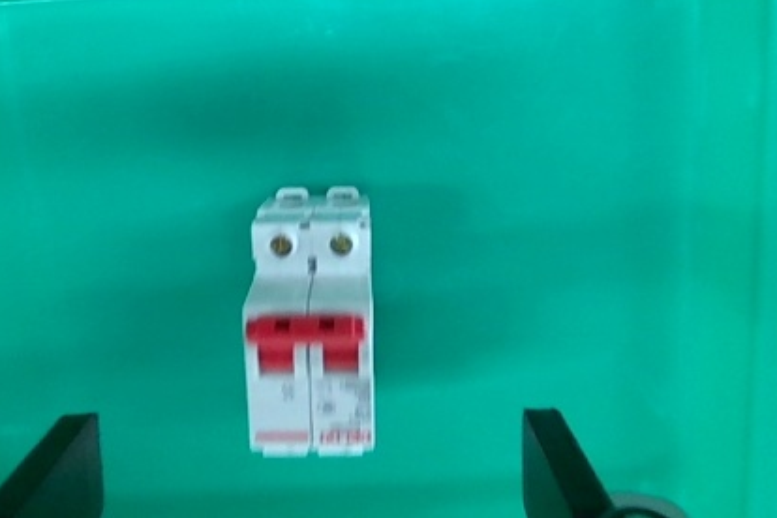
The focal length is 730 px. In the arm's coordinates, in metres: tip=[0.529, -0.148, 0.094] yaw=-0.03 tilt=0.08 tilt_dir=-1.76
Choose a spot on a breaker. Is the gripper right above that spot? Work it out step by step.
Breaker: pixel (306, 312)
Going straight down, the gripper lands at: (320, 347)
Error right in the image ≈ -0.003 m
Error up in the image ≈ 0.010 m
Image right, in the arm's axes = (cos(yaw), sin(yaw)) = (cos(-0.03), sin(-0.03)) = (1.000, -0.030)
Image up, in the arm's axes = (-sin(yaw), cos(yaw)) = (0.030, 1.000)
Move = error right × image right + error up × image up = -0.003 × (1.000, -0.030) + 0.010 × (0.030, 1.000) = (-0.003, 0.010) m
Goal = tip + move = (0.529, -0.148) + (-0.003, 0.010) = (0.526, -0.138) m
Distance to move = √((-0.003)² + 0.010²) = 0.010 m
Lined up (within 0.02 m)? 0.010 < 0.02, so yes
